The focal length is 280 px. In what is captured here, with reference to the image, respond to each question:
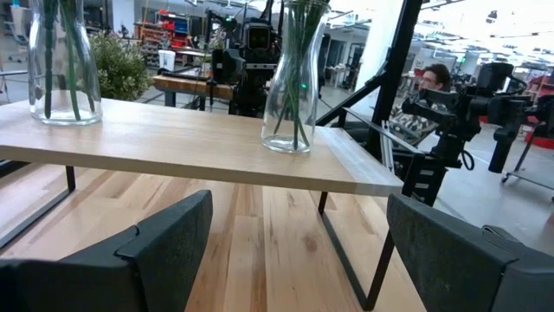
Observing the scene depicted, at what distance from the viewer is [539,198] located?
2739 mm

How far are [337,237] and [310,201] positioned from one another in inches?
4.21

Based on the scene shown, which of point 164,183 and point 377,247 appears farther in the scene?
point 164,183

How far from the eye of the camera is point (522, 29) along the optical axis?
11.072 feet

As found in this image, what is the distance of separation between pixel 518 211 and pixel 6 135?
3173mm

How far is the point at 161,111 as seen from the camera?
1.200 ft

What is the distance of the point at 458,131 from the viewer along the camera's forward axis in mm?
795

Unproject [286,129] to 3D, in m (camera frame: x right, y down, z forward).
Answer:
(0.007, -0.030, 0.291)

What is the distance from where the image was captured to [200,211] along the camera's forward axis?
92 mm

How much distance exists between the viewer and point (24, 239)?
33.0 centimetres

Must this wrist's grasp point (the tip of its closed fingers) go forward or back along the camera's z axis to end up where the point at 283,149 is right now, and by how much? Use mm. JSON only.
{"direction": "forward", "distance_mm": 181}

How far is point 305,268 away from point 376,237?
0.474 feet

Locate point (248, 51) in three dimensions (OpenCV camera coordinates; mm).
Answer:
(-62, -219, 574)

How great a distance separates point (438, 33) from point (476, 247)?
4.78 meters

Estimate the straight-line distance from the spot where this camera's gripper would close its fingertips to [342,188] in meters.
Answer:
0.14

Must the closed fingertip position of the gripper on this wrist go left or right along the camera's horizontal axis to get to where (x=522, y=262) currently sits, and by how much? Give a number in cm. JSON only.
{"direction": "right", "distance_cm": 4.1}

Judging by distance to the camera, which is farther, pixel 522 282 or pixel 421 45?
pixel 421 45

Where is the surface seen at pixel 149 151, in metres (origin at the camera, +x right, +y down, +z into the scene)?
(-0.112, -0.006, 0.242)

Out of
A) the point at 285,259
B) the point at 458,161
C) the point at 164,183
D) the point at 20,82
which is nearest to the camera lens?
the point at 285,259

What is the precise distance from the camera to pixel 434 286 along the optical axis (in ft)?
0.27

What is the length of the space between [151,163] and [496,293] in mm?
224

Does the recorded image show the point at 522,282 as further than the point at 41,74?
No

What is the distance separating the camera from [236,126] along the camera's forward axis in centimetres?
35.6

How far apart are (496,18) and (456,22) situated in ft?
1.41

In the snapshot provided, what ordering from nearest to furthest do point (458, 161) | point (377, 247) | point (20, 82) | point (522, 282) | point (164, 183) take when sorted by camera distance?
point (522, 282) → point (377, 247) → point (164, 183) → point (458, 161) → point (20, 82)

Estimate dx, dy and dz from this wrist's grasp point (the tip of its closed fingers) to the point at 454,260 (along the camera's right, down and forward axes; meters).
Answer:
(0.036, 0.008, -0.037)

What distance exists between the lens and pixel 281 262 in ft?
1.16
